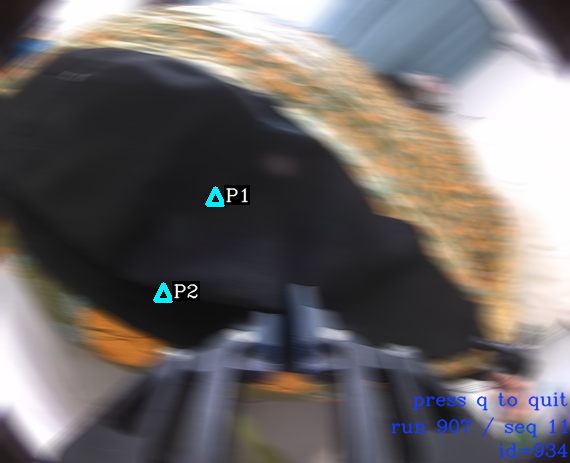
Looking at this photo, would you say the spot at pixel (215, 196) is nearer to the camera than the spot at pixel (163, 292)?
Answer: No.
